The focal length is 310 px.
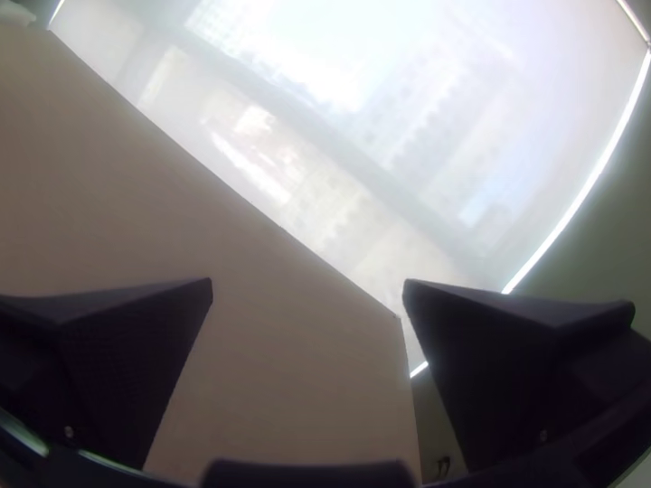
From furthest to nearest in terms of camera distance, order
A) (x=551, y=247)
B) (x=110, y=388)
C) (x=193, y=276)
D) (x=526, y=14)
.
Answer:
1. (x=551, y=247)
2. (x=526, y=14)
3. (x=193, y=276)
4. (x=110, y=388)

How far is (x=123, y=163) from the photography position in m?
0.364

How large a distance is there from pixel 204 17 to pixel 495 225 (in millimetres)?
969

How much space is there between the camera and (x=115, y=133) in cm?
39.8

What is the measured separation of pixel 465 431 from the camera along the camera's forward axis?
0.228ft

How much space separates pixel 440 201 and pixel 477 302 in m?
0.710

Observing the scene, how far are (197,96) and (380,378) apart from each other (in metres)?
0.791

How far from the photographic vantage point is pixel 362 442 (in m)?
0.282

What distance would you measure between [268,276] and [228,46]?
63.8cm

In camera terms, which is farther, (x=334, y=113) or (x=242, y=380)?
(x=334, y=113)

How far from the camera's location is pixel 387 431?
0.317 metres

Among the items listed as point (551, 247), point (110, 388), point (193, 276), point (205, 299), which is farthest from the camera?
point (551, 247)

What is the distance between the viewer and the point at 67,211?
0.774 feet

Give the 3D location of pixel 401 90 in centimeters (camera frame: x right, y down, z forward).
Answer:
(18.5, -35.6, 65.3)

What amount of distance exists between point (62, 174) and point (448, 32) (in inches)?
32.25

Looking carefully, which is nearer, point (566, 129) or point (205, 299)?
point (205, 299)

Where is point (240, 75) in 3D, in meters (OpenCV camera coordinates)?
(-0.216, -0.430, 0.693)

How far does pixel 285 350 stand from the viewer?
32.9 centimetres

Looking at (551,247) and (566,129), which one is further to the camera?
(551,247)

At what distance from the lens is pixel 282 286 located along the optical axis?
426 millimetres

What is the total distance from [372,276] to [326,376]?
1.611 ft

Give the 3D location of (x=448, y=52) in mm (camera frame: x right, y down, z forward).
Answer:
(306, -448, 601)

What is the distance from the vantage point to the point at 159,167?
1.400ft
